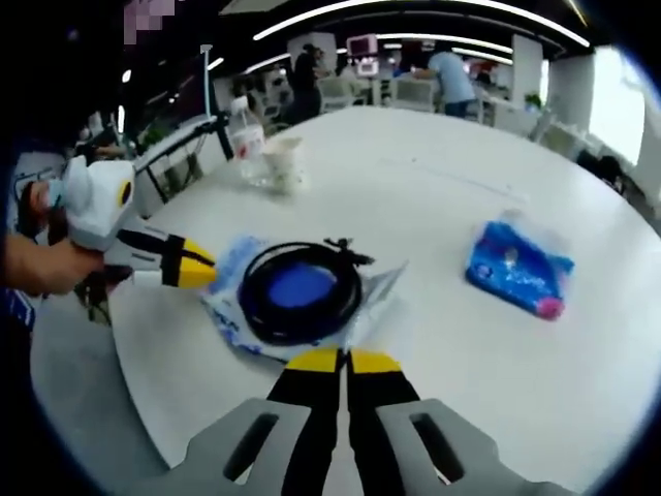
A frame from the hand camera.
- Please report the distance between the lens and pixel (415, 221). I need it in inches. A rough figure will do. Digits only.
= 11
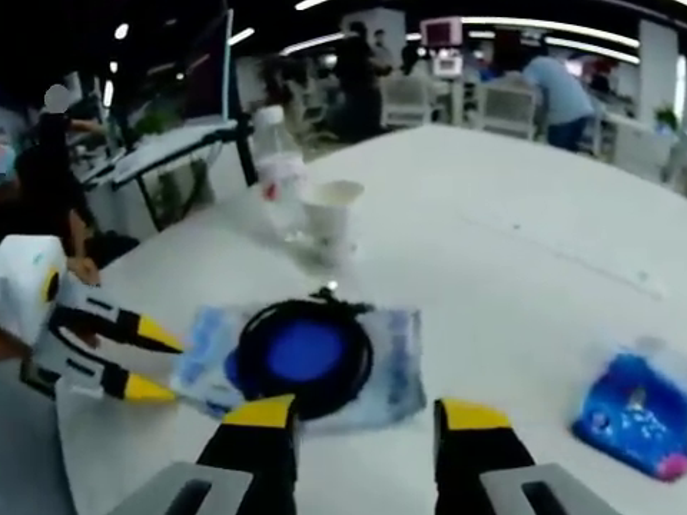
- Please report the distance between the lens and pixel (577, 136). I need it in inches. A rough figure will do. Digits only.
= 70
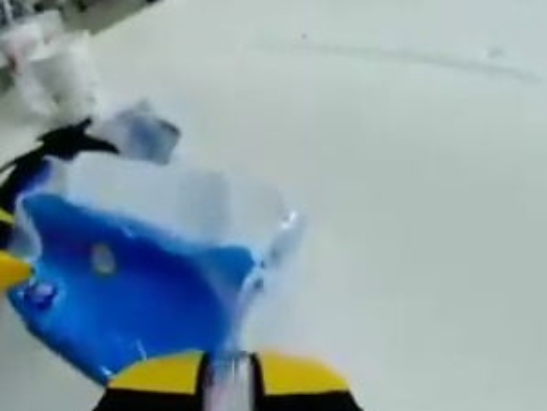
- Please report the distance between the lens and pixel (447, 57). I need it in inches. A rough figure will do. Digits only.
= 12
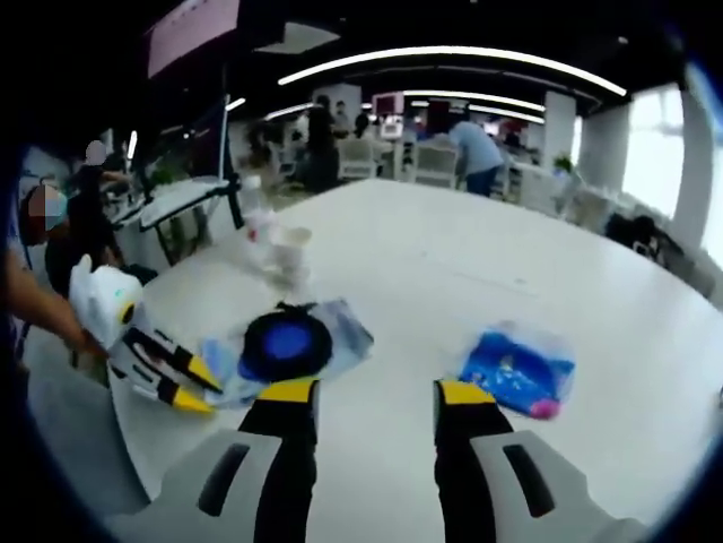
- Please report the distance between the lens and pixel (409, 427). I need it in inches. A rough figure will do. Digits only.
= 8
